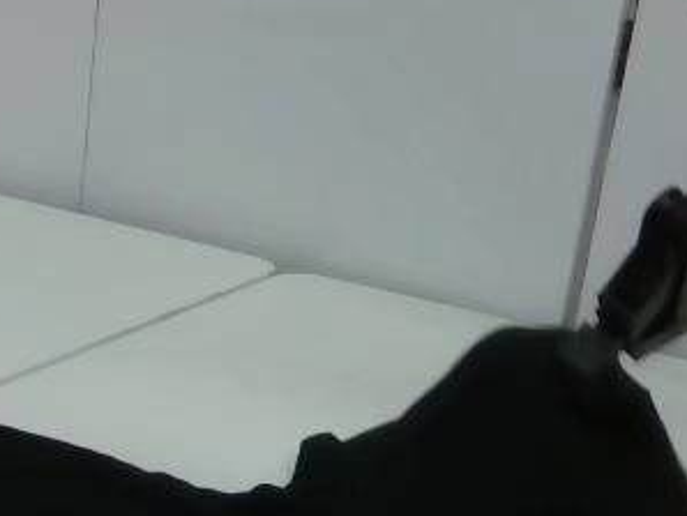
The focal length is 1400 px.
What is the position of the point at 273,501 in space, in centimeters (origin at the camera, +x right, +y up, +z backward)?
(-2.7, -9.5, -54.2)

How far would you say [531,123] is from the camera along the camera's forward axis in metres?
0.87

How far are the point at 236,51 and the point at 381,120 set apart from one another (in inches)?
4.32

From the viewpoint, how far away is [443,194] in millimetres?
901

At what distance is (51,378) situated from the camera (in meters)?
0.67

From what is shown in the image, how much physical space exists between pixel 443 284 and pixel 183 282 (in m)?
0.17

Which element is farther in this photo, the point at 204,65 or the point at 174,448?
the point at 204,65

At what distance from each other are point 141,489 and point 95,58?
0.49m

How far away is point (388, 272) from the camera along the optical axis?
0.93 metres

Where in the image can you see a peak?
(533, 399)

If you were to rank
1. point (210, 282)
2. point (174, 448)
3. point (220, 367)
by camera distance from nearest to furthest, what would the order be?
1. point (174, 448)
2. point (220, 367)
3. point (210, 282)

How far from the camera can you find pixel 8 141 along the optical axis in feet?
3.31

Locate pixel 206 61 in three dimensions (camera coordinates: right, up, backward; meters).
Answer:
(-0.092, 0.132, -0.940)

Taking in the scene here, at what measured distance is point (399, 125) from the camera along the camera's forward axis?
2.957ft

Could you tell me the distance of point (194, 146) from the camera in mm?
957

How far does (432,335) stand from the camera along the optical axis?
2.767 ft

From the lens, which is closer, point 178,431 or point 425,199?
point 178,431

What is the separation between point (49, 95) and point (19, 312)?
27.6cm
